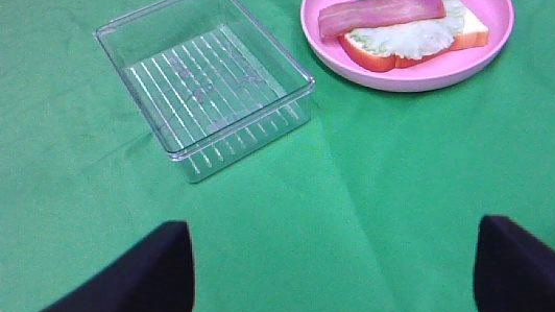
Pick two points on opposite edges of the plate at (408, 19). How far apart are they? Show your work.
Actual span ≈ 20.8 cm
Edges: (300, 19), (513, 19)
Span in the image = 513 − 300 = 213 px
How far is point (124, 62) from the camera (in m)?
0.52
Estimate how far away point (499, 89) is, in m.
0.48
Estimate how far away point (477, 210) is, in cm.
40.1
